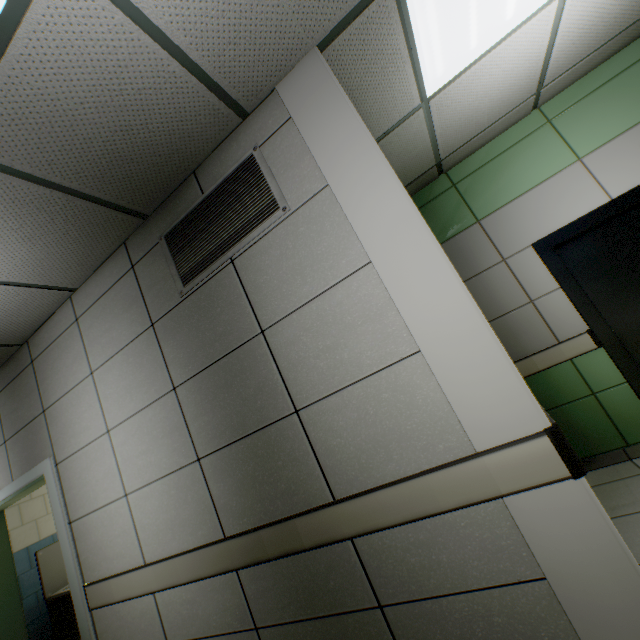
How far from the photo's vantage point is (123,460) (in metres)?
2.37

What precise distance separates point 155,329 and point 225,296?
668 millimetres

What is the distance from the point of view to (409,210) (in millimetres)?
1474

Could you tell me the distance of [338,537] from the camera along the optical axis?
1562 millimetres

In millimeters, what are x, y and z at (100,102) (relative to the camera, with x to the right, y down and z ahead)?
(-1039, -1029, 1515)

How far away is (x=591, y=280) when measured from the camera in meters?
3.10

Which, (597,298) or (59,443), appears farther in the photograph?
(597,298)

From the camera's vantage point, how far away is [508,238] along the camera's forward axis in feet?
10.9

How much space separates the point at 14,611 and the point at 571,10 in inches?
282

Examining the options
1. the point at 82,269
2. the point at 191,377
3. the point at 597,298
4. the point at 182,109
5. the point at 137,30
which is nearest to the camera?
the point at 137,30

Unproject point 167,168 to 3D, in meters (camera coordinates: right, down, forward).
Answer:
(-0.95, -0.94, 2.00)

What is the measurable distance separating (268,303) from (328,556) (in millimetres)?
1358

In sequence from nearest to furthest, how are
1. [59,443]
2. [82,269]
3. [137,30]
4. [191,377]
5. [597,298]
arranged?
[137,30]
[191,377]
[82,269]
[59,443]
[597,298]

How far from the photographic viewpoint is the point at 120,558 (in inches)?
92.5

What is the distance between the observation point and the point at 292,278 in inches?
69.6

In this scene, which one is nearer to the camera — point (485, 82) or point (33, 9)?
point (33, 9)

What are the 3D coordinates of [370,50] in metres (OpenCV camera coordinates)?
(0.30, -1.58, 1.88)

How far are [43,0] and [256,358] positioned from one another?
1.67 m

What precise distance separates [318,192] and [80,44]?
1.14 meters

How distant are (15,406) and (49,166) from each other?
2664mm

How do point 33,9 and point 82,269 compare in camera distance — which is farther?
point 82,269

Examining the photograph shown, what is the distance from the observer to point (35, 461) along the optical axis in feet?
9.55

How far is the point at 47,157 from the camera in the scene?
1632mm
